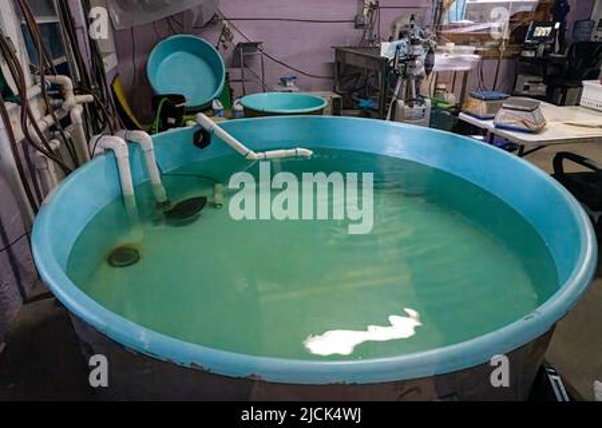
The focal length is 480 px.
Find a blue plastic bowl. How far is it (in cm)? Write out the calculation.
Location: (282, 104)
Endpoints: (241, 103), (325, 104)
Size in the image = sqrt((325 - 241)**2 + (104 - 103)**2) = 84 px
Physical size ~ 80.5 cm
Depth = focal length * physical size / size in the image = 480 * 80.5 / 84 = 460.0 cm
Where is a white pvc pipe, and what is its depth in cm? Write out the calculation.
Location: (248, 150)
Endpoints: (197, 122), (309, 157)
Size in the image = sqrt((309 - 197)**2 + (157 - 122)**2) = 117 px
Physical size ~ 84.2 cm
Depth = focal length * physical size / size in the image = 480 * 84.2 / 117 = 345.4 cm
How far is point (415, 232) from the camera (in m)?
2.899
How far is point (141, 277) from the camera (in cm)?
253.2
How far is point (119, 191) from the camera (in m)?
3.108
